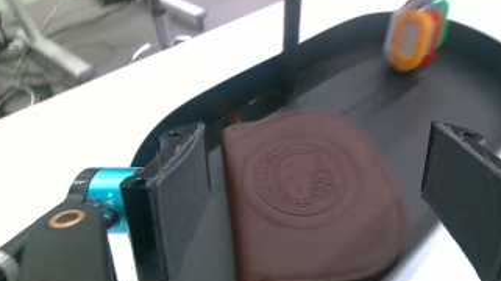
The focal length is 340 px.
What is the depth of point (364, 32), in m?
0.30
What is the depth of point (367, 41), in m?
0.30
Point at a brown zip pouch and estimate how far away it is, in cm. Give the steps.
Pixel: (316, 195)
Endpoints: (231, 214), (401, 196)
Size in pixels = √((401 - 231)² + (214 - 196)²) = 171 px
Physical size ≈ 8.5 cm
Distance from the camera = focal length · physical size / size in pixels = 340 · 8.5 / 171 = 16.9 cm
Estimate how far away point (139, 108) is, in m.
0.26
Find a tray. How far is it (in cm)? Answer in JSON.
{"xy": [472, 91], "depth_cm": 26.7}
